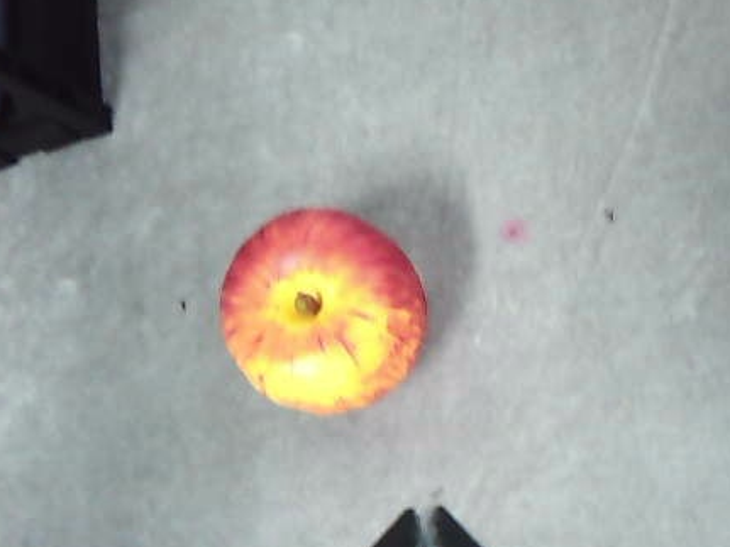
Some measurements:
Input: Should someone behind the camera, looking the same way, grab the rack located at (19, 51) with their right or left hand to avoid reaching across their body?
Output: left
Input: Which side edge, right or left, would the rack located at (19, 51) leave the frame through if it took the longest horizontal path out?
Output: right
